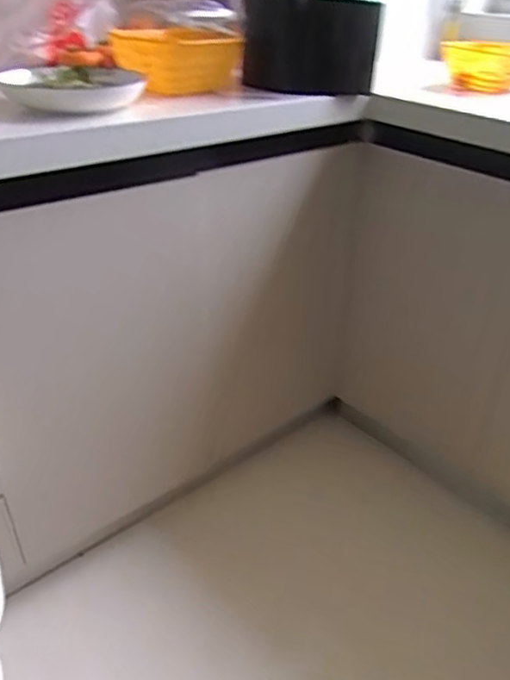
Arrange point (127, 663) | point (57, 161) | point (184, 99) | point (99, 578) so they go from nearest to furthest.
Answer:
point (57, 161)
point (184, 99)
point (127, 663)
point (99, 578)

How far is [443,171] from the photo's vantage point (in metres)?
1.08

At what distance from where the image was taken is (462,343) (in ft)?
4.37

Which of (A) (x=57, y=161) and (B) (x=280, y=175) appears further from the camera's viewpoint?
(B) (x=280, y=175)

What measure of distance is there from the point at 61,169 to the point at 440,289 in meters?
0.85

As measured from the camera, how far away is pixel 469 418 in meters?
1.33

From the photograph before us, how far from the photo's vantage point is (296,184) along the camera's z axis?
3.819 ft

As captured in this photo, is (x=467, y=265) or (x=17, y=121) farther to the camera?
(x=467, y=265)

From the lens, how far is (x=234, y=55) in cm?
96.0

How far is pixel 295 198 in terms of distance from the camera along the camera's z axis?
121.0 centimetres

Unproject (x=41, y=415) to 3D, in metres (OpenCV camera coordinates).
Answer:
(-0.418, 0.150, 1.161)

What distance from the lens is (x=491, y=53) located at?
3.639ft

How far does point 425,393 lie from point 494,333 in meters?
0.27

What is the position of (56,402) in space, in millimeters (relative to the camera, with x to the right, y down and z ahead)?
(-391, 125, 1167)

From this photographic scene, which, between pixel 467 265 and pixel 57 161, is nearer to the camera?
pixel 57 161

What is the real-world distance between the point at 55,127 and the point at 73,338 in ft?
1.43

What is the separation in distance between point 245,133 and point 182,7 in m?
0.37

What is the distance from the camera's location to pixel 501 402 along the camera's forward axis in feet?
4.18

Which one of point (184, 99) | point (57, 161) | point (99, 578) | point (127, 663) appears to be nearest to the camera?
point (57, 161)

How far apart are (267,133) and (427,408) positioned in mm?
822

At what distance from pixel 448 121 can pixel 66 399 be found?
34.54 inches

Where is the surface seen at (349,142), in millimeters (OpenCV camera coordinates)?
(175, -361, 1089)

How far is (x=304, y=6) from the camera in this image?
972 millimetres
